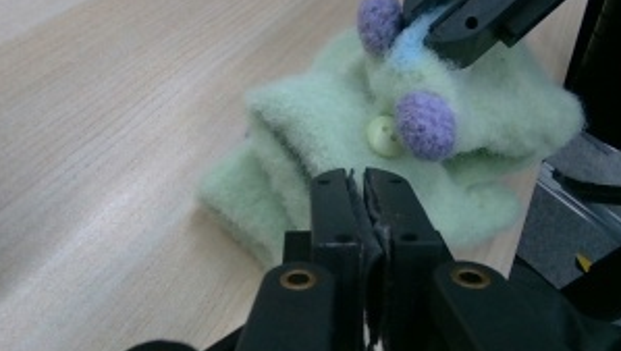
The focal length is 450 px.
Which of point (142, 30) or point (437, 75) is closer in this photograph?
point (437, 75)

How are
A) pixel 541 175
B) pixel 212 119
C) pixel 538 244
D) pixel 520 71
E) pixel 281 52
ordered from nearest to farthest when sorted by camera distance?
1. pixel 520 71
2. pixel 212 119
3. pixel 281 52
4. pixel 538 244
5. pixel 541 175

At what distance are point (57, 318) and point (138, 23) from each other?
0.352ft

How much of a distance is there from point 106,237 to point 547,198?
3.955ft

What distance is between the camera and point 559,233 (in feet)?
3.579

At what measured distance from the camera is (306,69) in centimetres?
18.9

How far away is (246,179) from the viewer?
0.443 feet

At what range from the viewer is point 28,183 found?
0.126 metres

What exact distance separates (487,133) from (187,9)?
126 millimetres

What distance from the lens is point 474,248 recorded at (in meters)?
0.175

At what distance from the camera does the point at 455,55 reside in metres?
0.112

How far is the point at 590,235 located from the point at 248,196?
4.102ft

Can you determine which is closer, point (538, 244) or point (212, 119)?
point (212, 119)

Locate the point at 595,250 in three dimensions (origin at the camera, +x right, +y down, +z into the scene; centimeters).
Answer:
(71.7, 18.8, 111.4)

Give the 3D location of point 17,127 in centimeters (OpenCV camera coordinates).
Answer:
(-8.6, -1.4, 13.3)

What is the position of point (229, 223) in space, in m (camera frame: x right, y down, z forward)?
(-0.024, 0.014, 0.135)

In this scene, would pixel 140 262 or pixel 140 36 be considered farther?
pixel 140 36

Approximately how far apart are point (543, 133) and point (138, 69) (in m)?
0.133

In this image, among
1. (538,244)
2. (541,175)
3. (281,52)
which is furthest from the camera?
(541,175)

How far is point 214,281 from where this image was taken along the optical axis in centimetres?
13.3

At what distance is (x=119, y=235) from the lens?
0.423 ft

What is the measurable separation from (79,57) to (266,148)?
0.077 m

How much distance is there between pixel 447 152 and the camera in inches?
4.06
